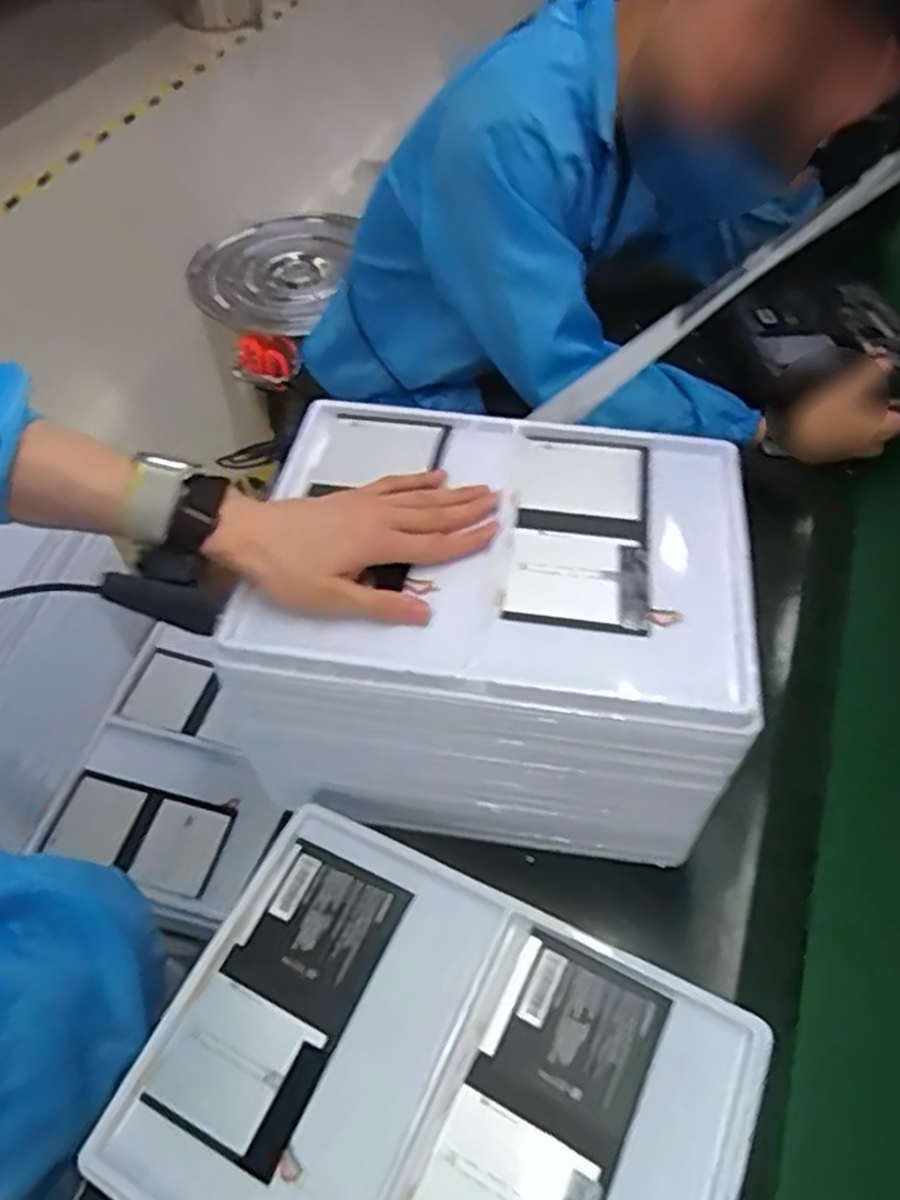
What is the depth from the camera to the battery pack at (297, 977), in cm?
50.6
